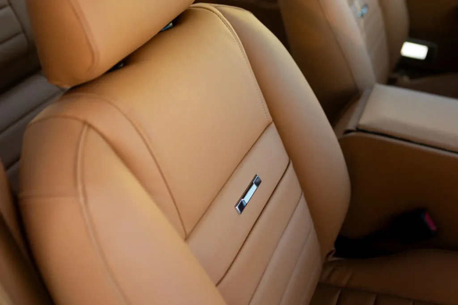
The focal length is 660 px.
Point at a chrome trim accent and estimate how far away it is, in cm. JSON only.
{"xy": [248, 194], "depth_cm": 109.2}
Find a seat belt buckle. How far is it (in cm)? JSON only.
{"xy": [414, 226], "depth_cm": 132.2}
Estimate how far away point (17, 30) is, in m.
1.468
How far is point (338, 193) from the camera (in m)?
1.287
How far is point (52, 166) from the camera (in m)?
0.853
